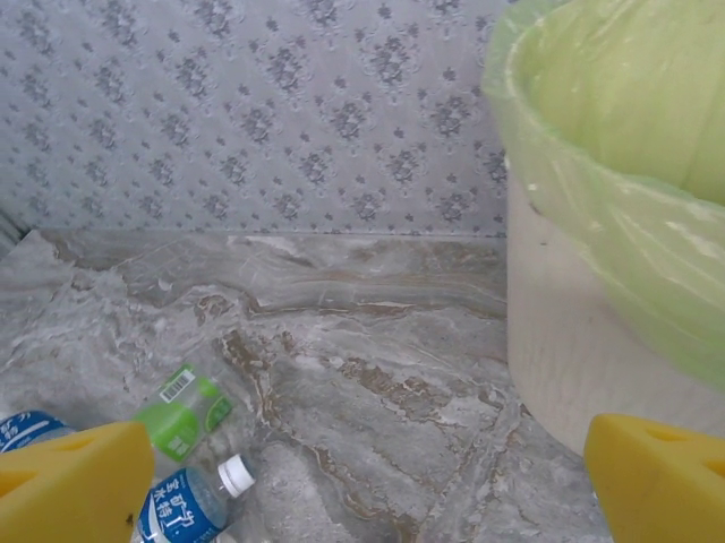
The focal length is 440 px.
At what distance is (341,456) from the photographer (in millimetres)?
418

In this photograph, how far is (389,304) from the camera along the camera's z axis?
52.8 centimetres

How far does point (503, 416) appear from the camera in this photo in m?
0.42

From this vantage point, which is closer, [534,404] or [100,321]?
[534,404]

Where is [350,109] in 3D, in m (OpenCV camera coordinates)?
(-0.015, -0.183, 0.497)

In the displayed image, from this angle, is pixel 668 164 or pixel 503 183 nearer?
pixel 668 164

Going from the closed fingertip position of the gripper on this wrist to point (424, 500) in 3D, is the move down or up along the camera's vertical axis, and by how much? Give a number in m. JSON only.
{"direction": "down", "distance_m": 0.163}

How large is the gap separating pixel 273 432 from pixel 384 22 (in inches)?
16.44

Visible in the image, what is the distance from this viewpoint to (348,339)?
50.5cm

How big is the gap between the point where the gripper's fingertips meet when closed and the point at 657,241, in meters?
0.14

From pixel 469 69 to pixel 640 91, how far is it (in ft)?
0.52

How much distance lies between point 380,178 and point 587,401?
0.36m

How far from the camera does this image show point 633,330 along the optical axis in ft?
0.67

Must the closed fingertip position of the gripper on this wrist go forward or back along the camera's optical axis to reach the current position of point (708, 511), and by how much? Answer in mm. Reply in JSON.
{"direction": "back", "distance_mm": 31}

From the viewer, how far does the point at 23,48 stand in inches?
20.46

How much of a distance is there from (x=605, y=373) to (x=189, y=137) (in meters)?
0.54

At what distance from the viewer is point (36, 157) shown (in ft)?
2.15

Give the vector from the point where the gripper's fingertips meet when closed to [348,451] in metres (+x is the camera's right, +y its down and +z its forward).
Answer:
(-0.016, 0.136, 0.327)

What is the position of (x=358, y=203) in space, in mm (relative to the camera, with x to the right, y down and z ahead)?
(-7, -93, 599)

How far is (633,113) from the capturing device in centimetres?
36.0

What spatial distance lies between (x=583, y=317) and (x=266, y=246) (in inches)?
18.66

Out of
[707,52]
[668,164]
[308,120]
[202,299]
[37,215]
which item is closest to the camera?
[707,52]

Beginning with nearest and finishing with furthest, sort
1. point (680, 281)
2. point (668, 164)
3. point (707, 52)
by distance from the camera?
point (680, 281), point (707, 52), point (668, 164)

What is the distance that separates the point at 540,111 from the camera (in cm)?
31.1

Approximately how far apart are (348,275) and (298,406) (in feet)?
0.60

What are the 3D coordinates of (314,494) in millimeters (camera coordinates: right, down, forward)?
(-45, 202, 399)
